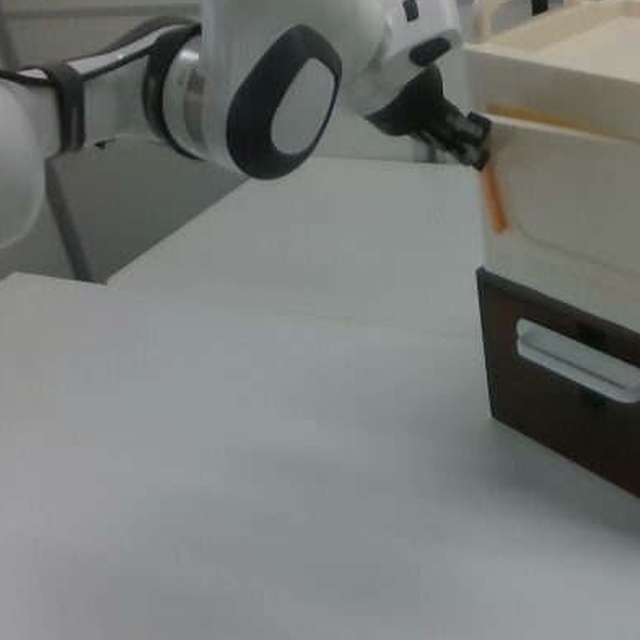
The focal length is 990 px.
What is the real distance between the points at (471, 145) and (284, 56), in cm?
22.8
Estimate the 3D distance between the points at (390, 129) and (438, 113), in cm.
4.5
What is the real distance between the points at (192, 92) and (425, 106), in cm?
21.3
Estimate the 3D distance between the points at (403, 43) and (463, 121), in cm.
11.7
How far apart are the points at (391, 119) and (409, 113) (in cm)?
1.6
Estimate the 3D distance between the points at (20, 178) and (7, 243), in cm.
4.5
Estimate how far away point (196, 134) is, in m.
0.730
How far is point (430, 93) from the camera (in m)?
0.840
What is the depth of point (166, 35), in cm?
76.1
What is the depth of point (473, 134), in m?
0.869
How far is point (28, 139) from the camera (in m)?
0.587
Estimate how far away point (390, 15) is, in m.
0.779
